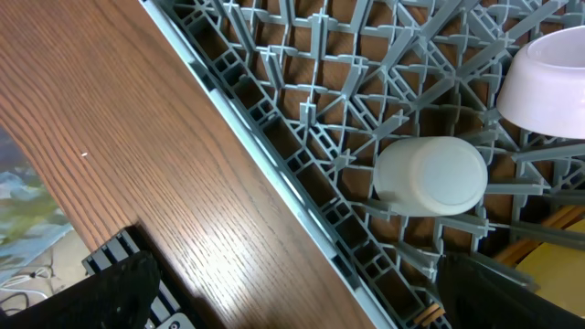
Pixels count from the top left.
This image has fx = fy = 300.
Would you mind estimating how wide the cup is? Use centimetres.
5.9 centimeters
